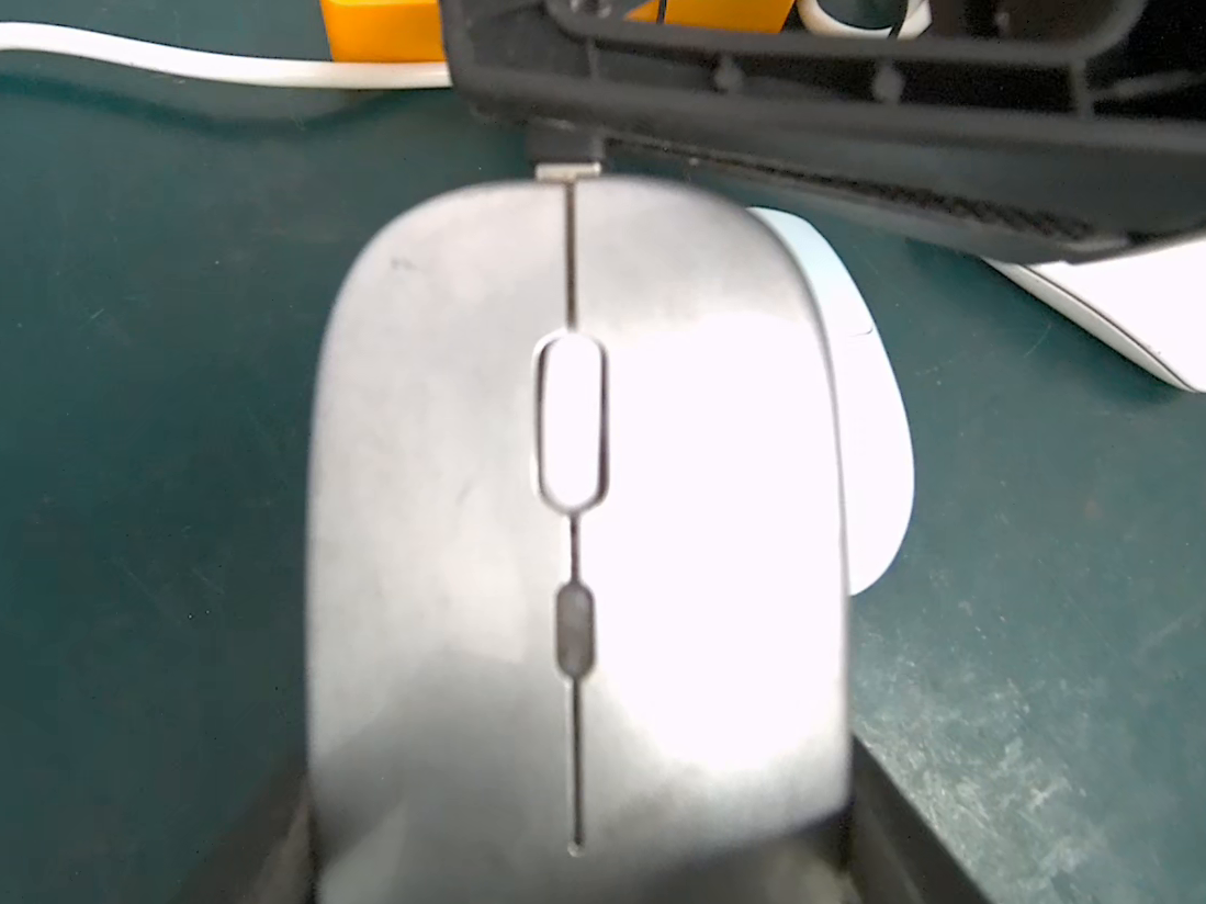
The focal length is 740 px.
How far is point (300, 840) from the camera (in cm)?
7.9
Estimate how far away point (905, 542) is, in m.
0.217
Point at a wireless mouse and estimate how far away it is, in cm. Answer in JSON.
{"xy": [581, 560], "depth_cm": 7.6}
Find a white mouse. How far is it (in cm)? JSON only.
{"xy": [1167, 304], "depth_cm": 23.5}
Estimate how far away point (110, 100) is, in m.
0.229
